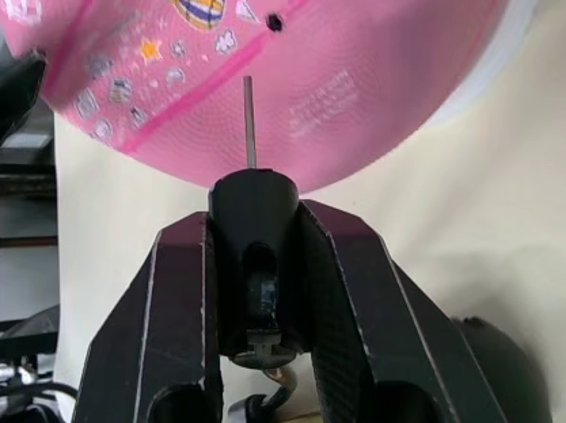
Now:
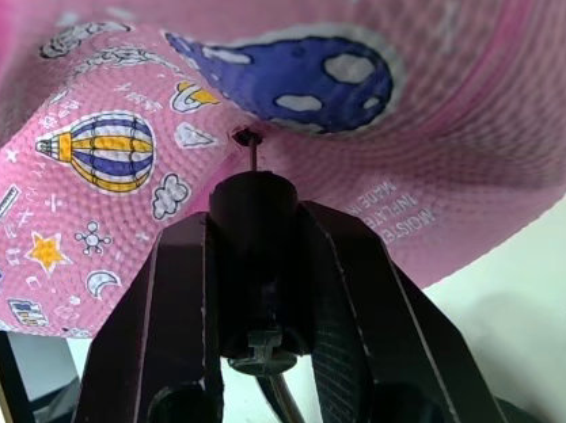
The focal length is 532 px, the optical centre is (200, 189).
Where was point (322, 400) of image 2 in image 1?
on the gripper
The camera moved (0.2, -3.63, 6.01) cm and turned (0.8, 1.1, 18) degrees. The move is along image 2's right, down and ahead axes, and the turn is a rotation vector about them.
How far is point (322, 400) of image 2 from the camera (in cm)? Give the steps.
In image 1: it moves with the camera, so can't triangulate
Depth ≈ 7.8 cm
